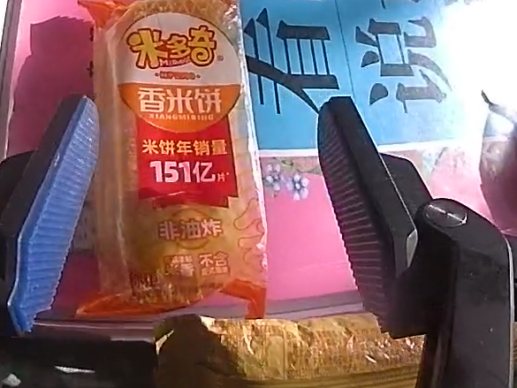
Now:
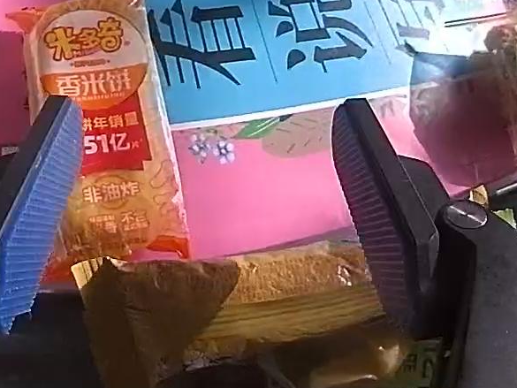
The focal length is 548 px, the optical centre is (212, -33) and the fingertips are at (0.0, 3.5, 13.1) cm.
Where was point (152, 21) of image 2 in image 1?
[241, 34]
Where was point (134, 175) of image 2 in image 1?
[218, 212]
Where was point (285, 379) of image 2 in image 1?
out of view
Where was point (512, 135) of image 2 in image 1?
out of view
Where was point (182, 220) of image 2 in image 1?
[263, 267]
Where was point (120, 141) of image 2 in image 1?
[205, 172]
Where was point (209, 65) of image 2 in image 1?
[290, 89]
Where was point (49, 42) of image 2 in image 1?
[132, 45]
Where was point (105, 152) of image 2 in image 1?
[188, 182]
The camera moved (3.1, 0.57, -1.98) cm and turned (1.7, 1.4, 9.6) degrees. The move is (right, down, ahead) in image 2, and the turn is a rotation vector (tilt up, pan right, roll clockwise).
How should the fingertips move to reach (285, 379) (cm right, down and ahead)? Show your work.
In image 1: out of view, so can't triangulate
Depth by eye ≈ 11.4 cm
Right of the camera ≈ 1.9 cm
Down from the camera ≈ 10.9 cm
From the fingertips = (right, down, depth) − fingertips = (1.9, 10.9, 11.4) − (0.0, 3.5, 13.1) = (1.9, 7.4, -1.7) cm
Between the fingers? no
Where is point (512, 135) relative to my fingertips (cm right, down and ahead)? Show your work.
In image 1: out of view, so can't triangulate
Depth by eye ≈ 19.0 cm
Right of the camera ≈ 12.1 cm
Down from the camera ≈ 6.8 cm
From the fingertips = (right, down, depth) − fingertips = (12.1, 6.8, 19.0) − (0.0, 3.5, 13.1) = (12.1, 3.3, 5.9) cm
Between the fingers? no
